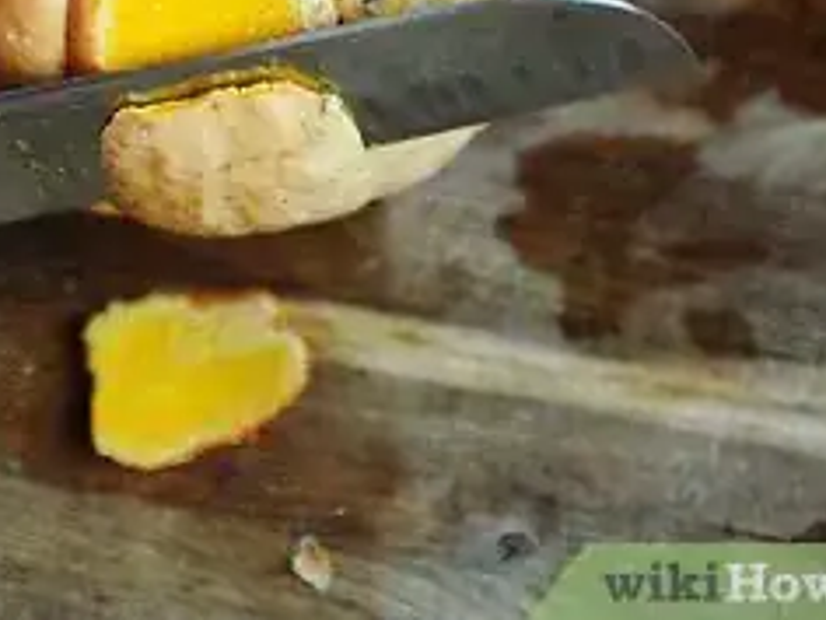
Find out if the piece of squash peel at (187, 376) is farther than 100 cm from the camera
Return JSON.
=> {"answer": false}
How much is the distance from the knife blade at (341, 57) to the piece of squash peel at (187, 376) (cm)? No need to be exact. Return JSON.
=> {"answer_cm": 10}
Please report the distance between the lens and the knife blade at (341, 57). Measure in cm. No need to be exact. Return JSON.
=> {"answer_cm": 80}
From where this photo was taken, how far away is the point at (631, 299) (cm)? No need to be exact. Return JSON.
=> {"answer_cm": 87}
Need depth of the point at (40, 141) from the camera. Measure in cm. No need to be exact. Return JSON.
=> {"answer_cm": 81}
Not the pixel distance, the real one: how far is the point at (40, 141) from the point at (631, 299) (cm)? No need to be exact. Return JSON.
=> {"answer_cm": 16}
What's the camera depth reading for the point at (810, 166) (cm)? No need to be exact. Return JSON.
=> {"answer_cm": 89}
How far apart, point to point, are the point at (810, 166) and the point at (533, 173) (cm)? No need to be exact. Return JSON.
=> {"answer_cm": 7}
